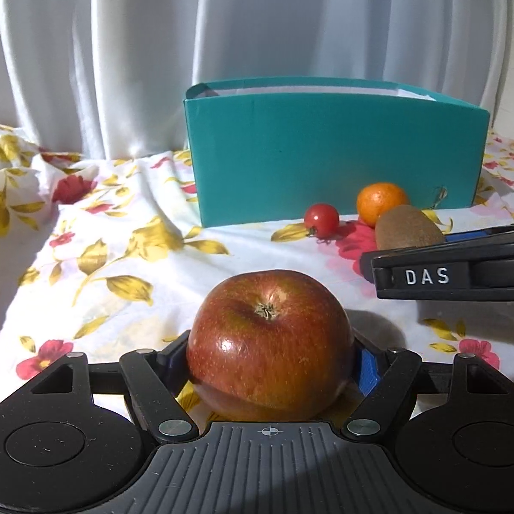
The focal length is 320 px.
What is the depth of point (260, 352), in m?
0.095
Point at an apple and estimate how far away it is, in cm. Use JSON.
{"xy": [271, 352], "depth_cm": 9.5}
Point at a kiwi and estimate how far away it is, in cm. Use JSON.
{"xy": [404, 225], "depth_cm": 19.6}
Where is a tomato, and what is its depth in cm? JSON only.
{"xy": [321, 219], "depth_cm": 23.8}
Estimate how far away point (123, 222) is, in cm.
27.5
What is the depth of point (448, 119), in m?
0.231
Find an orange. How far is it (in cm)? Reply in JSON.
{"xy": [378, 198], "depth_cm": 23.5}
